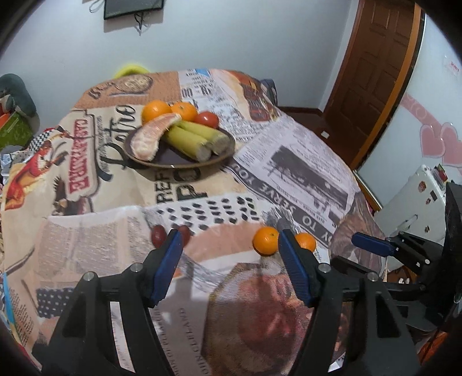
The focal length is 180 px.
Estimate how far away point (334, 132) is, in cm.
175.6
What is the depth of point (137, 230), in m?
0.184
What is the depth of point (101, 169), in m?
0.222
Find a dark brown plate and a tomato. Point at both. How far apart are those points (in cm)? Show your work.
Dark brown plate: pixel (167, 157), depth ≈ 25.9 cm
Tomato: pixel (207, 118), depth ≈ 31.3 cm
Difference in the image plane ≈ 9.8 cm
Depth difference = 31.3 - 25.9 = 5.4 cm
Total distance = √(difference in the image plane² + depth difference²) = √(9.8² + 5.4²) = 11.2 cm
